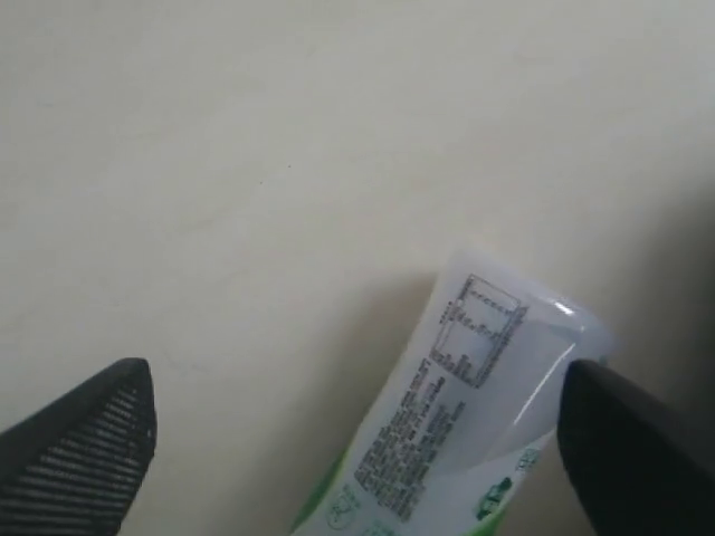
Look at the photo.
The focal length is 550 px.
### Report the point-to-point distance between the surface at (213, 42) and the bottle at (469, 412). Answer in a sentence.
It's about 197 mm.

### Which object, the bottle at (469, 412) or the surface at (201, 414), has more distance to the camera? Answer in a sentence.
The surface at (201, 414) is the farther one.

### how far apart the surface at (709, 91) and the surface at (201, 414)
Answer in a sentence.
It comes to 266 mm.

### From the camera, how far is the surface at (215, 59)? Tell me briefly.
Looks like 258 mm.

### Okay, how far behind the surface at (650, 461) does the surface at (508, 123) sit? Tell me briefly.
Something like 157 mm.

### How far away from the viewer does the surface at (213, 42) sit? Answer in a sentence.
The camera is 258 mm from the surface at (213, 42).

